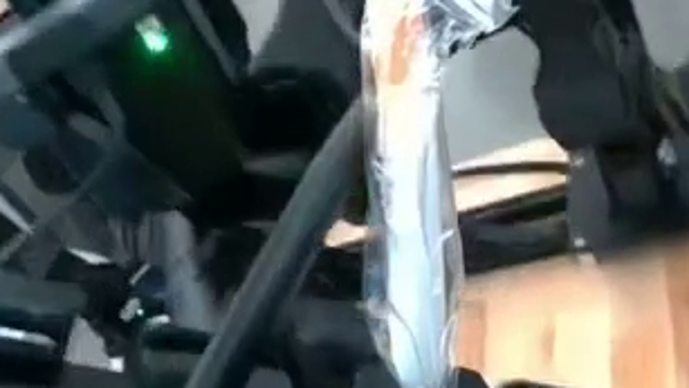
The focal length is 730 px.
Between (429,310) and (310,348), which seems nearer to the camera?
(429,310)

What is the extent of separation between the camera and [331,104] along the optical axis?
0.926 ft

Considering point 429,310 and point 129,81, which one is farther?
point 129,81

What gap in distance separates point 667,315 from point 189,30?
0.426m

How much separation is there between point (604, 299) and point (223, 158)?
41.7 centimetres

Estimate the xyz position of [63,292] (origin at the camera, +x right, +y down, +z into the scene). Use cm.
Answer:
(-6.0, 2.1, 15.5)

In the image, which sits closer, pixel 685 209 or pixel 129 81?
pixel 129 81

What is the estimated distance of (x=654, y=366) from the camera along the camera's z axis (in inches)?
19.51

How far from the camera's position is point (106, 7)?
21.6 cm

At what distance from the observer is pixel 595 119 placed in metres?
0.526

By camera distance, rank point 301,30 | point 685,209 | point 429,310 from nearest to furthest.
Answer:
point 429,310 → point 301,30 → point 685,209

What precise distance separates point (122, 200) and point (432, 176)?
6.24 inches

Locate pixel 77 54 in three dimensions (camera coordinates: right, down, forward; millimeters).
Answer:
(-77, -40, 216)

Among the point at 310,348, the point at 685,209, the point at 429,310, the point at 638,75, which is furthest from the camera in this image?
the point at 685,209

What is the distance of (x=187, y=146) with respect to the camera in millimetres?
233

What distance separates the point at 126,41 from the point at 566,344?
1.432 feet

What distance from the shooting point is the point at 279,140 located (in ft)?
0.882

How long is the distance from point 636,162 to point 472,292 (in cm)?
17.8

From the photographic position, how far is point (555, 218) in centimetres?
64.0

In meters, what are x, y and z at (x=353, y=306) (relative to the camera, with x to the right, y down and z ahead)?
(0.002, 0.031, 0.197)

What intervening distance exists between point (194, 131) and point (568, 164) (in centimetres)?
53.7

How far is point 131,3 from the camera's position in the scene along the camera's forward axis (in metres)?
0.221

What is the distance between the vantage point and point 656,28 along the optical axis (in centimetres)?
244.7
